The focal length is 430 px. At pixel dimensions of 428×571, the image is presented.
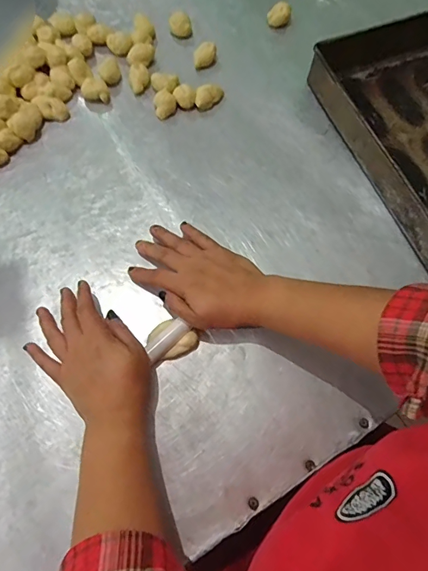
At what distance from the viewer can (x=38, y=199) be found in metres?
0.532

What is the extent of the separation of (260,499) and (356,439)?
0.119 meters

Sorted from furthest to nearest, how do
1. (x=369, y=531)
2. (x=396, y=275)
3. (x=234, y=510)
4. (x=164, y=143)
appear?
(x=164, y=143), (x=396, y=275), (x=234, y=510), (x=369, y=531)

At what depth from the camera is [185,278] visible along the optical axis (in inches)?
18.08

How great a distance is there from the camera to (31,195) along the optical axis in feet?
1.748

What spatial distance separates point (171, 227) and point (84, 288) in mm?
131

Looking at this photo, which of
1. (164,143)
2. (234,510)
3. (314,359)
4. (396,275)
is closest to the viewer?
(234,510)

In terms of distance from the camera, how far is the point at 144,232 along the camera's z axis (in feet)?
1.723

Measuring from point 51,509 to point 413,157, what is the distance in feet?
1.960

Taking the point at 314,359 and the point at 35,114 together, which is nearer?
the point at 314,359

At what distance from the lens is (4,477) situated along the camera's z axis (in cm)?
42.1

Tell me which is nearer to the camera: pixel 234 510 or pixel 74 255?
pixel 234 510

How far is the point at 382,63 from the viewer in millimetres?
625

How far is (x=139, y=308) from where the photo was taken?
491mm

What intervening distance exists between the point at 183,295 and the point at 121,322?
0.072 meters

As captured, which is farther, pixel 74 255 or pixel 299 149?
pixel 299 149

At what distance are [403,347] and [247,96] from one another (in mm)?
426

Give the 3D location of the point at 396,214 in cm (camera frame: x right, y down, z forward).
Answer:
(22.6, -8.8, 52.7)

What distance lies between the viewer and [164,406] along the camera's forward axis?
0.451m

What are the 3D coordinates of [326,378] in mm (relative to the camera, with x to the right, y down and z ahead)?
(123, 101, 465)

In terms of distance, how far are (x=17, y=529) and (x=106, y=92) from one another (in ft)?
1.716

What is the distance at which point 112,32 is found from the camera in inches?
23.94

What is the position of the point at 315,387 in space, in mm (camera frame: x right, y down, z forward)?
(111, 111, 466)
